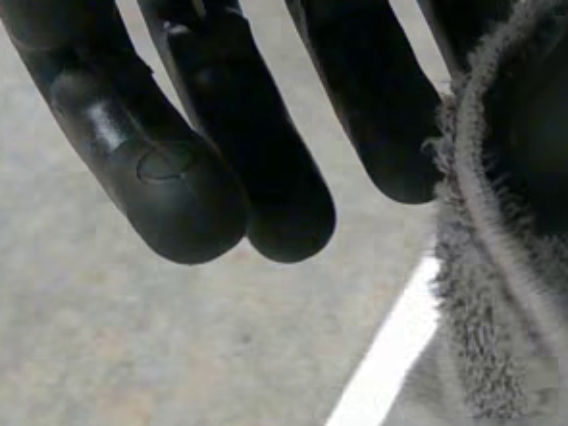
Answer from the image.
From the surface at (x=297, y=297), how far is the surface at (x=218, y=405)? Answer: 11.3 centimetres
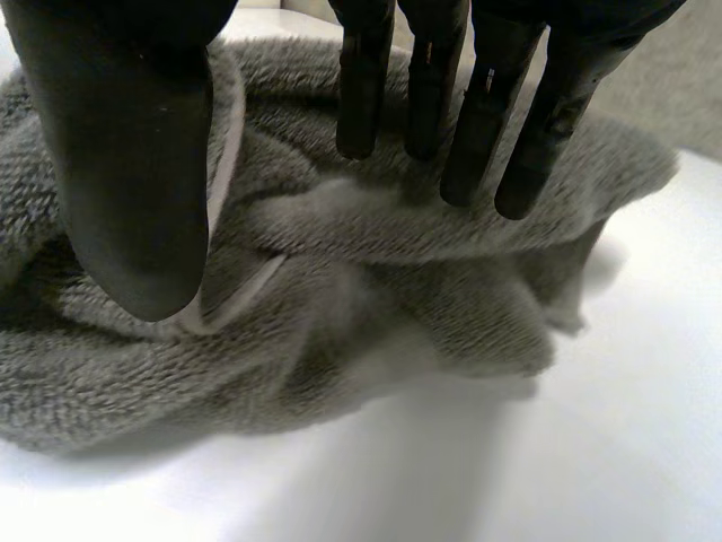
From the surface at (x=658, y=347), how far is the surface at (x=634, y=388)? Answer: 4.0 centimetres
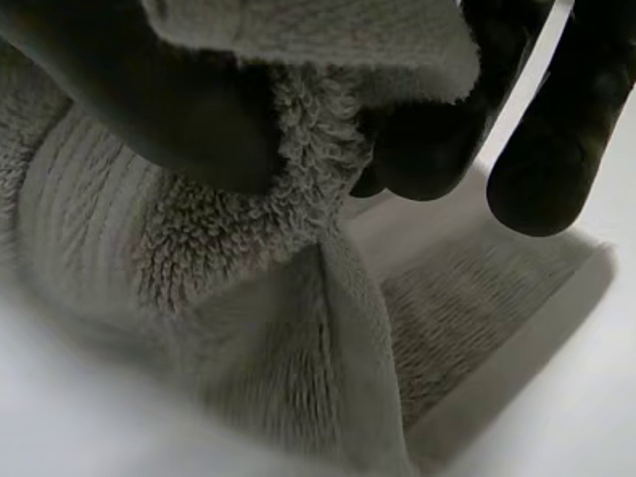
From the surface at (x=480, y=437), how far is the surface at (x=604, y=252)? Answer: 15.0 centimetres
